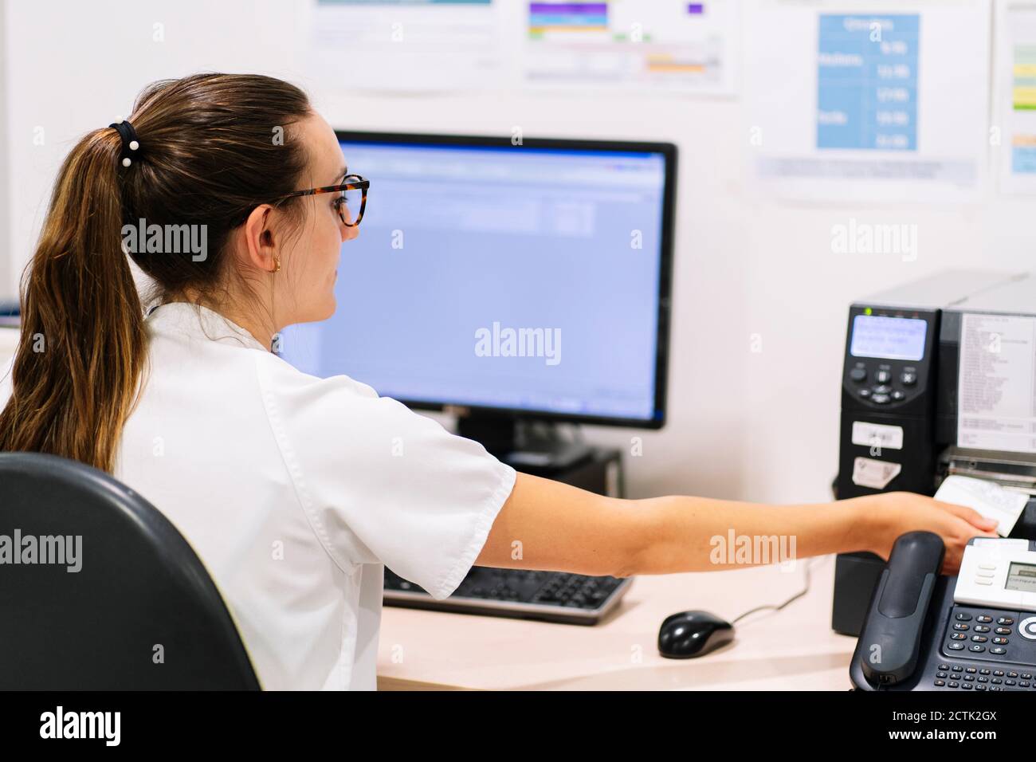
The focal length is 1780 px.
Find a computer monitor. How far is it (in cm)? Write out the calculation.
Location: (504, 278)
Edge pixels: (283, 334), (669, 275)
Apparent span = sqrt((669 - 283)^2 + (334 - 275)^2) = 390 px
Actual span ≈ 51.3 cm
Distance = focal length * actual span / apparent span = 1780 * 51.3 / 390 = 234.1 cm
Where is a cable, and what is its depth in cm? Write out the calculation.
Location: (786, 602)
Edge pixels: (731, 623), (811, 575)
Apparent span = sqrt((811 - 731)^2 + (623 - 575)^2) = 93 px
Actual span ≈ 11.2 cm
Distance = focal length * actual span / apparent span = 1780 * 11.2 / 93 = 214.4 cm
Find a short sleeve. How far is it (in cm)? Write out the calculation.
Location: (383, 477)
Edge pixels: (257, 369), (479, 551)
Apparent span = sqrt((479 - 257)^2 + (551 - 369)^2) = 287 px
Actual span ≈ 27.5 cm
Distance = focal length * actual span / apparent span = 1780 * 27.5 / 287 = 170.6 cm
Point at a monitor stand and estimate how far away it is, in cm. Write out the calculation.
Location: (523, 441)
Edge pixels: (457, 423), (587, 457)
Apparent span = sqrt((587 - 457)^2 + (457 - 423)^2) = 134 px
Actual span ≈ 18.5 cm
Distance = focal length * actual span / apparent span = 1780 * 18.5 / 134 = 245.7 cm
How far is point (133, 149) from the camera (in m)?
1.739
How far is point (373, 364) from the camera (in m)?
2.421
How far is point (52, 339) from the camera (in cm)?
174.2
